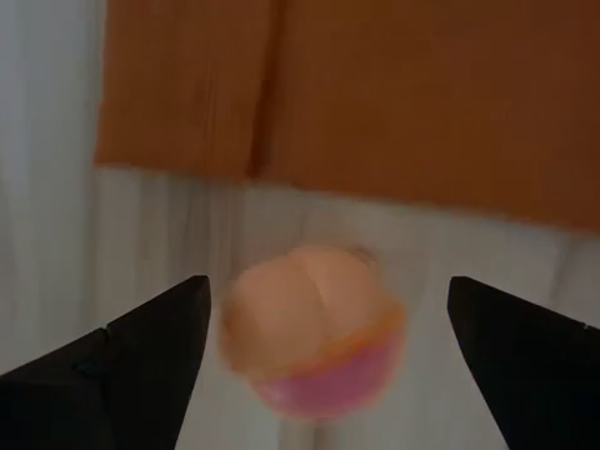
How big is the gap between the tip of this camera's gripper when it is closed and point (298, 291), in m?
0.009

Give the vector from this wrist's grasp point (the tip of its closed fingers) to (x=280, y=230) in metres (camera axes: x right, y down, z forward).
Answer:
(-0.015, -0.018, 0.028)

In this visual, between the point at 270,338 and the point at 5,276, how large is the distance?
0.104 metres

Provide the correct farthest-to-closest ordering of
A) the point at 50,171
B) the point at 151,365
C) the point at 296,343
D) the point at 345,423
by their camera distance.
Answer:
the point at 345,423 → the point at 50,171 → the point at 296,343 → the point at 151,365

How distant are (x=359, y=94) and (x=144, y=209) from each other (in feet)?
0.259

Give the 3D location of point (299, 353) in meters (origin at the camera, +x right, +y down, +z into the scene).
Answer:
(0.000, 0.034, 0.107)

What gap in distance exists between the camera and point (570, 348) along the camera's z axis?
6.7 cm

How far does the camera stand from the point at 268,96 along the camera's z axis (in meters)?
0.122

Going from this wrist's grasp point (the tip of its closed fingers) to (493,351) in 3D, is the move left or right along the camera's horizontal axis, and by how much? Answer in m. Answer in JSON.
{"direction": "right", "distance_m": 0.033}

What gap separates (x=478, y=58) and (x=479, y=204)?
1.74 inches

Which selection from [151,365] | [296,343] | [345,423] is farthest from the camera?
[345,423]

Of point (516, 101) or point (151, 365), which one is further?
point (516, 101)

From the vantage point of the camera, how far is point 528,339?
0.249 ft

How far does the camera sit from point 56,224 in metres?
0.136

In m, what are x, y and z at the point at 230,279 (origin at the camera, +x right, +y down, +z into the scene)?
(-0.024, 0.019, 0.142)

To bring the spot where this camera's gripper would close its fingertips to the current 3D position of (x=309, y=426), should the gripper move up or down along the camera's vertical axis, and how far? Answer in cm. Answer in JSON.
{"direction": "down", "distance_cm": 6.0}

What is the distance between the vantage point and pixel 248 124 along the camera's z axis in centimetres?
12.3

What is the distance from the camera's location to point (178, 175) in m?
0.132

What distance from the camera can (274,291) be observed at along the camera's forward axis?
11.1 cm

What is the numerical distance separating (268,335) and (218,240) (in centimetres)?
4.5

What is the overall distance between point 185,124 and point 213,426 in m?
0.117

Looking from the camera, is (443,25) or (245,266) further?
(245,266)

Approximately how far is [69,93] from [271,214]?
0.243 ft

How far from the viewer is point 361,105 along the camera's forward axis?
0.123 m

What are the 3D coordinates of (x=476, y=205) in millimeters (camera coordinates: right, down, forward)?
(57, -6, 131)

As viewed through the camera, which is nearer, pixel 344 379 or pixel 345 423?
pixel 344 379

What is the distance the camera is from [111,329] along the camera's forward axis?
72 mm
